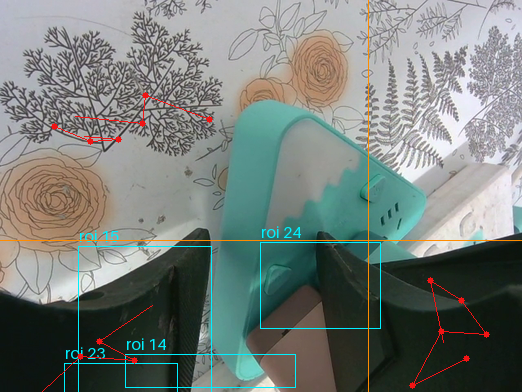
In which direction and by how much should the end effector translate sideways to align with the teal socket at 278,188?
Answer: Right 0.6 cm
